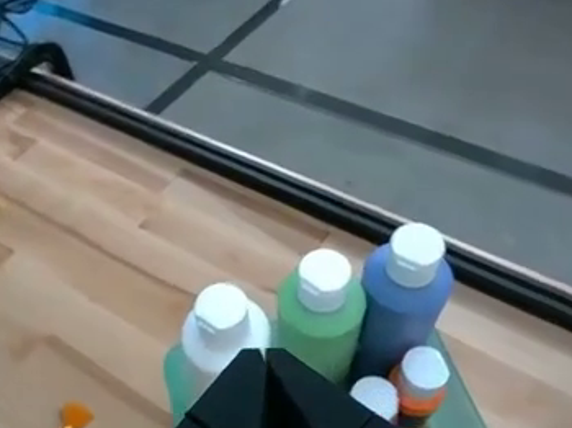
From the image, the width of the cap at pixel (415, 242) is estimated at 0.025 m.
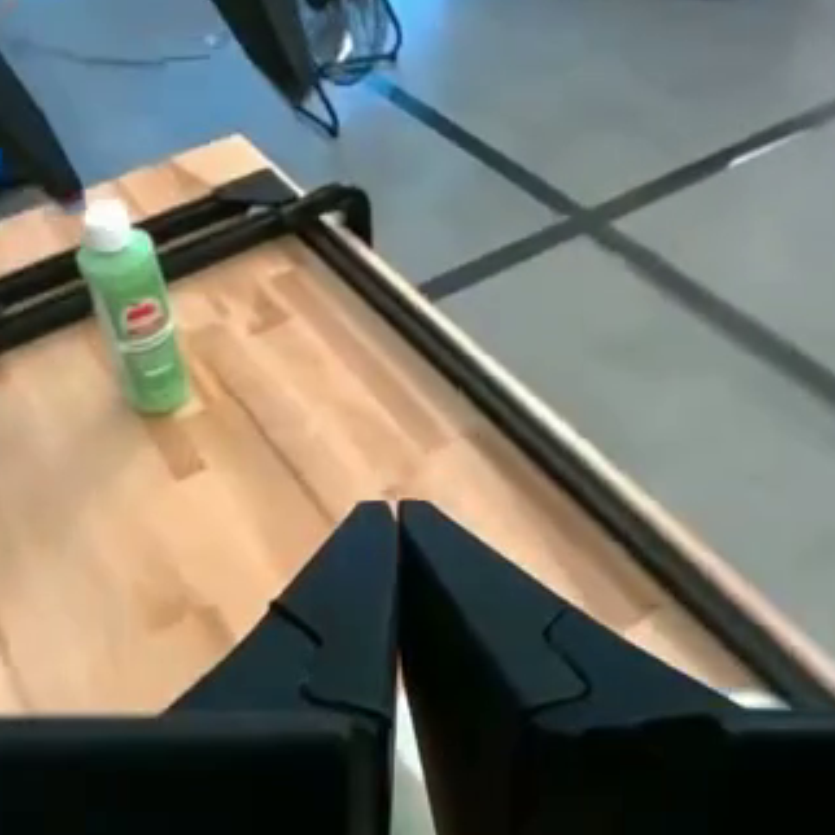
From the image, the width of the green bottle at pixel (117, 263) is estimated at 0.048 m.
